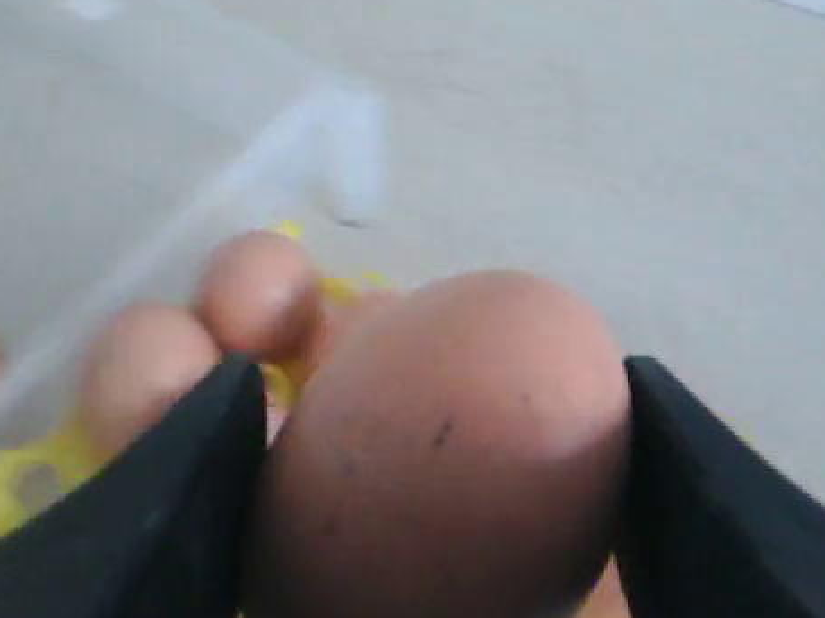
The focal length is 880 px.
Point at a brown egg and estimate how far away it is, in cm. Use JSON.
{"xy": [442, 480], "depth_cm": 8.5}
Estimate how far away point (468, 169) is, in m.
0.403
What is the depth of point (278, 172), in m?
0.338
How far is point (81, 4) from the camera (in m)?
0.415
